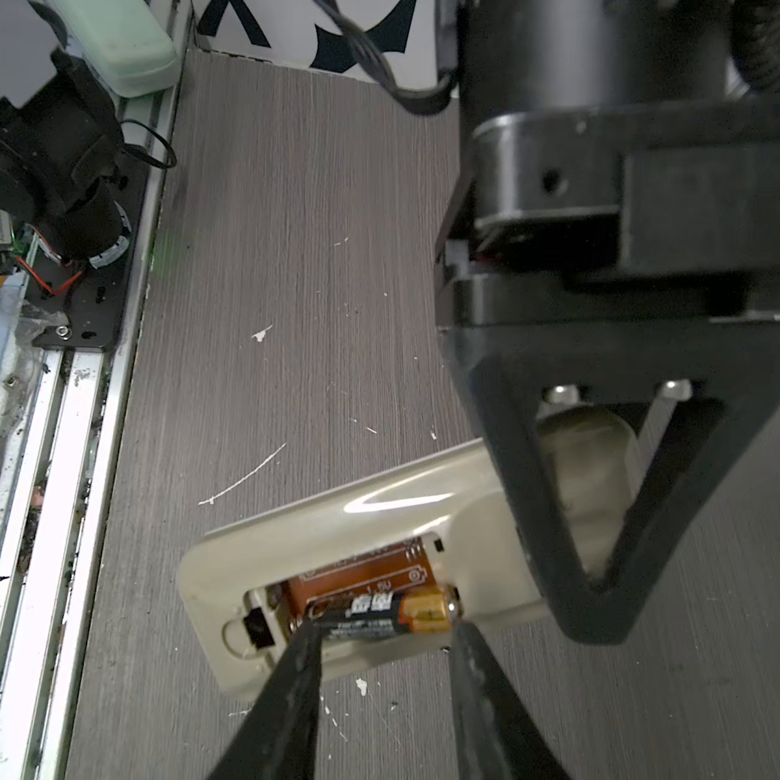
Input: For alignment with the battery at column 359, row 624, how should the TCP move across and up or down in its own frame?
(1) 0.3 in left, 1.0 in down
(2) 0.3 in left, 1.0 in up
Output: (1) 0.3 in left, 1.0 in down
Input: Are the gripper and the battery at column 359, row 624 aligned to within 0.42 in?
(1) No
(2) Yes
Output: (1) No
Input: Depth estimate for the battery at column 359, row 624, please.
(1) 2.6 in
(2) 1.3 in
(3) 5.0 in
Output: (3) 5.0 in
